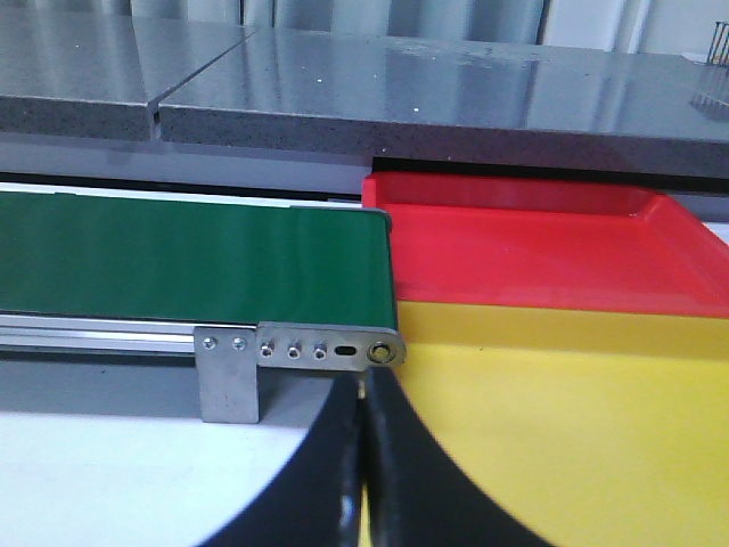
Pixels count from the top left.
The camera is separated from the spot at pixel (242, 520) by 6.6 cm.
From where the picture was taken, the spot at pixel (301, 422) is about 33.5 cm away.
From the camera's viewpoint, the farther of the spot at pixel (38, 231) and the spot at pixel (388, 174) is the spot at pixel (388, 174).
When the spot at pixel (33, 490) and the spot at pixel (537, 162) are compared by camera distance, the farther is the spot at pixel (537, 162).
